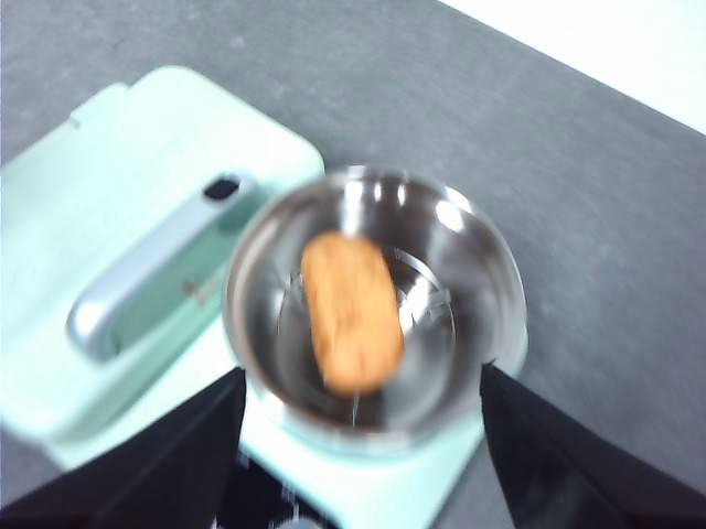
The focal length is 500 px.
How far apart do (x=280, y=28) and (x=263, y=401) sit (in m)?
0.457

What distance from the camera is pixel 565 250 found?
44.4cm

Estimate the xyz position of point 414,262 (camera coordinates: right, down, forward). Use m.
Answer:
(0.034, 0.000, 0.320)

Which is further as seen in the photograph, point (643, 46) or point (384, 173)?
point (643, 46)

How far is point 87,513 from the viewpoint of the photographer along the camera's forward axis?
0.220 feet

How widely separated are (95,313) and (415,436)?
0.174 meters

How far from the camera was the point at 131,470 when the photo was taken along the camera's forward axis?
7.7 cm

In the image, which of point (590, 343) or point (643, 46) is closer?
point (590, 343)

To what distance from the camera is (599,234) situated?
455mm

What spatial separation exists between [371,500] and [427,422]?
86 millimetres

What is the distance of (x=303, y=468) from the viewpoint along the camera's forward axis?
0.294 metres

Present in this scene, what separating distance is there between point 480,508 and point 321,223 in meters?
0.225

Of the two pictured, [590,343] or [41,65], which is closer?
[590,343]

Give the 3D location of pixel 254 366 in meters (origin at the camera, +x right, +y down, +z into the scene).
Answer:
(-0.052, 0.050, 0.241)

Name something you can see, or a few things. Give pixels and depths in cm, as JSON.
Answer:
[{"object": "small steamer", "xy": [469, 320], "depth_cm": 30.0}]

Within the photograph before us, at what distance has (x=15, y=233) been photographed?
31.6 centimetres

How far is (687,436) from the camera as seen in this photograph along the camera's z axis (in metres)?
0.376

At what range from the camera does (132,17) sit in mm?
542
